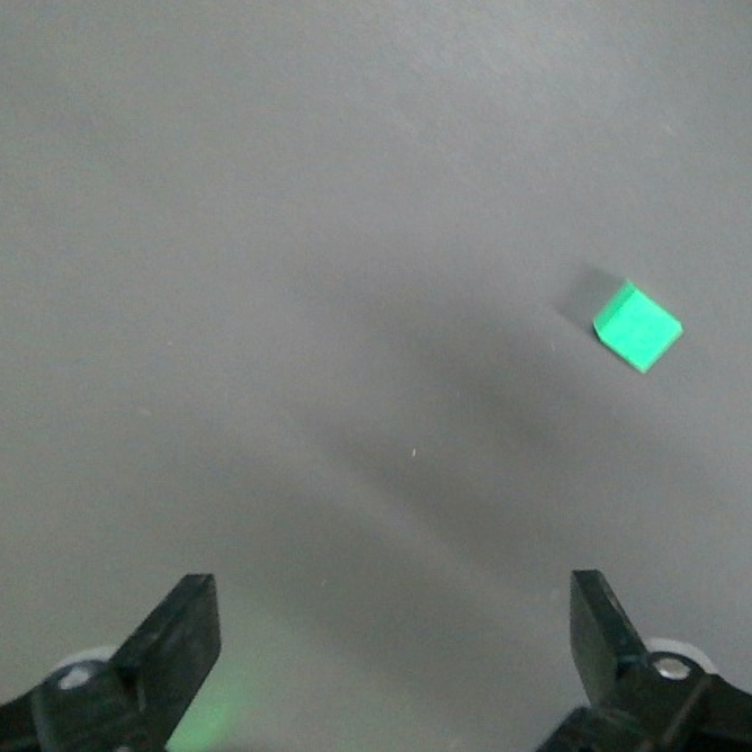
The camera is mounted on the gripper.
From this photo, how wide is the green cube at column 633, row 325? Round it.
5 cm.
